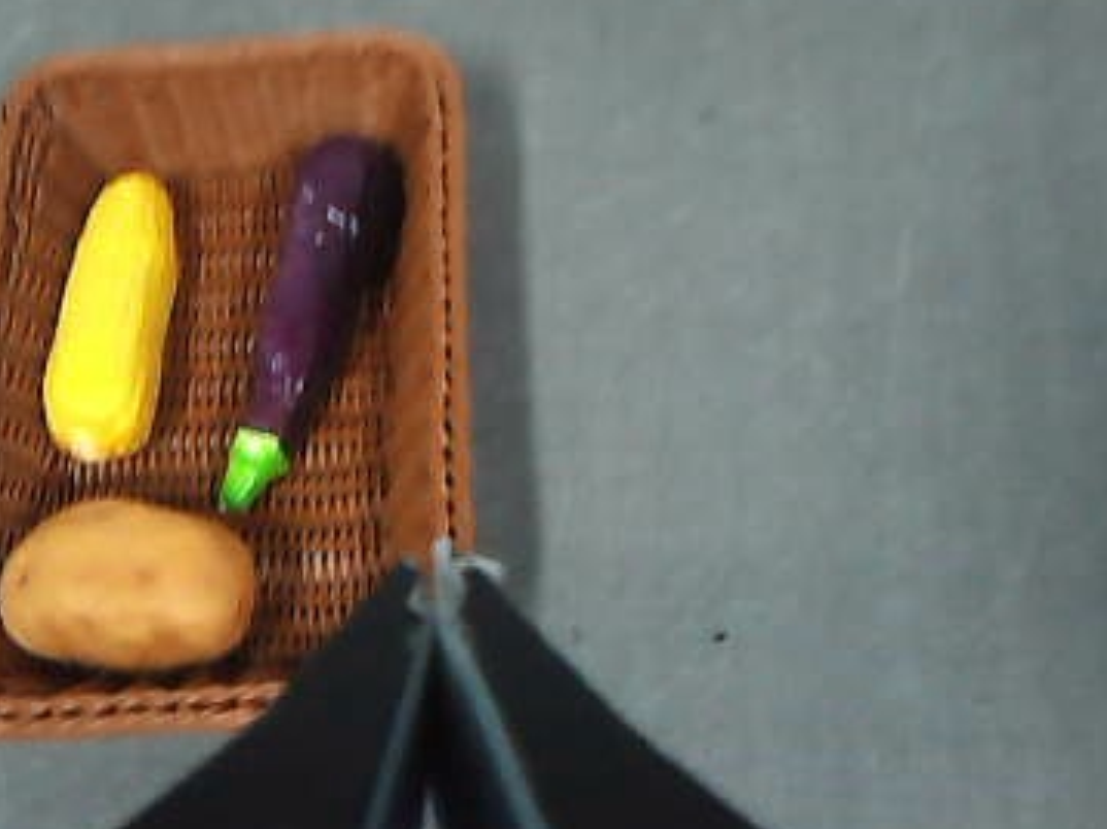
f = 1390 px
Length of the potato (longest side) in cm? Number only.

8.5

how wide is the potato, more than 10 cm?

No.

Depth of the basket from the viewer in cm? Number only.

56.9

Report the point-to-point distance between the basket @ (x=202, y=385) and the potato @ (x=122, y=586). I need it in cm. Number only.

11.9

From this vantage point, how far off is the potato in cm? Number only.

46.8

